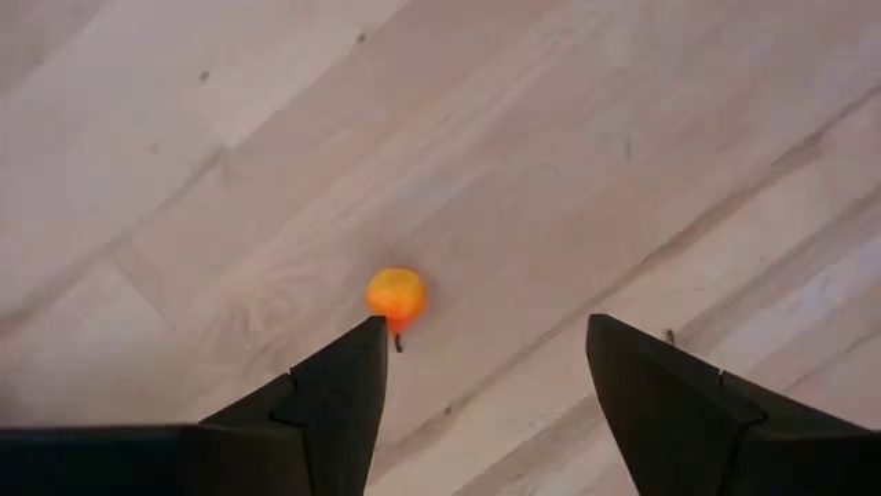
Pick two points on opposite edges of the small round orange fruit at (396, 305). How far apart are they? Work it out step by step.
Actual size ≈ 3.1 cm
Edges: (367, 289), (418, 318)
Size in the image = sqrt((418 - 367)^2 + (318 - 289)^2) = 59 px
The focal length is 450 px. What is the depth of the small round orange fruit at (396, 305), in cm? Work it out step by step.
Distance from the camera = focal length * actual size / size in the image = 450 * 3.1 / 59 = 23.6 cm
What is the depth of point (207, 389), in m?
0.254
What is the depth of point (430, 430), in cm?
26.3
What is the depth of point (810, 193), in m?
0.249
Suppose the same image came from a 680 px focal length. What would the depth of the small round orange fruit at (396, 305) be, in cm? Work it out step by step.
Distance from the camera = focal length * actual size / size in the image = 680 * 3.1 / 59 = 35.7 cm
